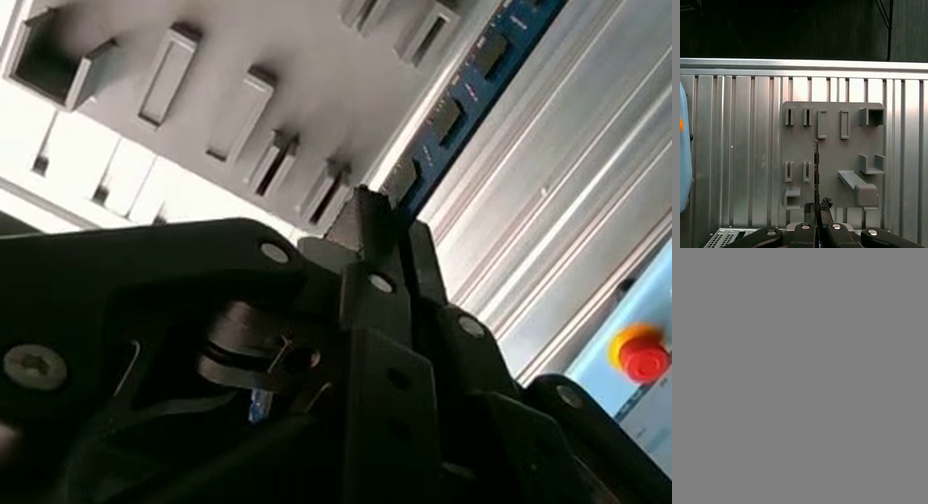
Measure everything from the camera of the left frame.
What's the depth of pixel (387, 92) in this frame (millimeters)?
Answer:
408 mm
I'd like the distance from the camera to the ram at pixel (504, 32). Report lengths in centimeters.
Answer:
15.7 cm
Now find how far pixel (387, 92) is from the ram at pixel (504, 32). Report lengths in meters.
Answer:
0.254 m
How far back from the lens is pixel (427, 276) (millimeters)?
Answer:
143 mm
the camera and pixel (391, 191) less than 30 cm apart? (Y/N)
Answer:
Y
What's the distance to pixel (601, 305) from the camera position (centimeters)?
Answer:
47.7 cm
